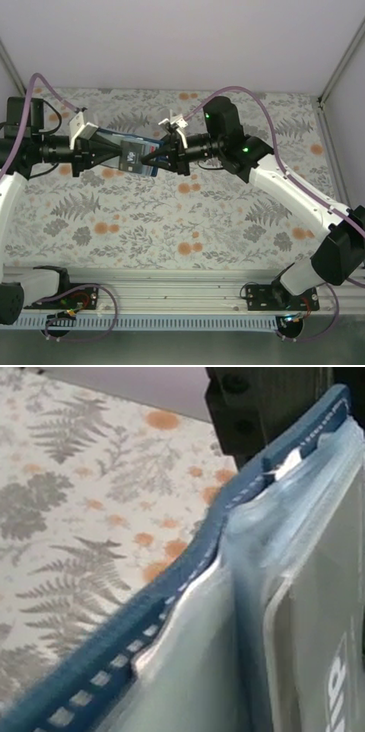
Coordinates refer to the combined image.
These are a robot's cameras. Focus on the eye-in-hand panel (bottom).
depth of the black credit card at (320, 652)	10 cm
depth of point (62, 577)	61 cm
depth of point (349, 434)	13 cm
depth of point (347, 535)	11 cm
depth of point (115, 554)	64 cm
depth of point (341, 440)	13 cm
